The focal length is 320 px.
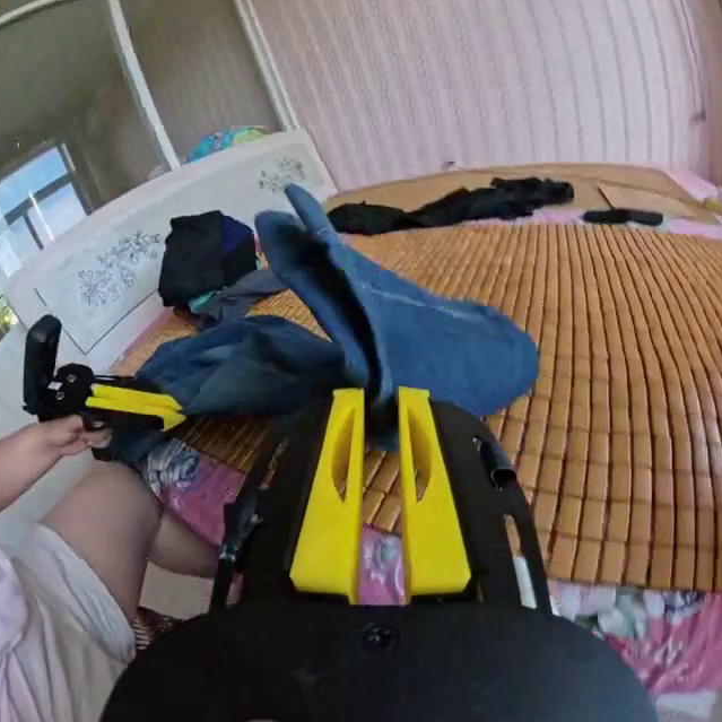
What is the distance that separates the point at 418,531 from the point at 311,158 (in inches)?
85.08

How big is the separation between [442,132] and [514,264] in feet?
4.549

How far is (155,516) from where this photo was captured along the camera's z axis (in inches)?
18.54

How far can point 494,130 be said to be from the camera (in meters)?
1.319

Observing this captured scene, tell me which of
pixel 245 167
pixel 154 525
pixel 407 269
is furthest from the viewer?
pixel 245 167

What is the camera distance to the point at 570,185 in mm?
806

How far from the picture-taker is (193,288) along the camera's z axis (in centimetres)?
82.4

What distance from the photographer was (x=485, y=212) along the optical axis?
81.2 centimetres

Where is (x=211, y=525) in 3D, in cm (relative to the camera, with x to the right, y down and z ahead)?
(-20.7, 21.8, 36.9)

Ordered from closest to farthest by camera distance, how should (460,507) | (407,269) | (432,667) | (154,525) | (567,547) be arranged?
(432,667) → (460,507) → (567,547) → (154,525) → (407,269)

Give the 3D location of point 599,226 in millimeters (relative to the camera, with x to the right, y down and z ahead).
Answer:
(580, -348, 612)

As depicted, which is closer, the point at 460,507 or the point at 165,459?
the point at 460,507

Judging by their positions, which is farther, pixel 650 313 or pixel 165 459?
pixel 165 459

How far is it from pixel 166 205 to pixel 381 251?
1.021 meters

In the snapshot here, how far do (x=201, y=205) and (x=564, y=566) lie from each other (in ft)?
5.471

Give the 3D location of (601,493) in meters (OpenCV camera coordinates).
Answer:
(0.216, 0.115, 0.217)

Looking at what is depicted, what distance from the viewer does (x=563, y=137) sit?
45.50 inches

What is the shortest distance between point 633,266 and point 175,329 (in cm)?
123.7

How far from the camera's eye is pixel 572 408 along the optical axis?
29.4 cm

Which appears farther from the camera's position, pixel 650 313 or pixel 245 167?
pixel 245 167

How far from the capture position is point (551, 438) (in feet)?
0.910

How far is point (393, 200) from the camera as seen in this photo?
130.7cm

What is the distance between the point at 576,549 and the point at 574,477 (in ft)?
0.230
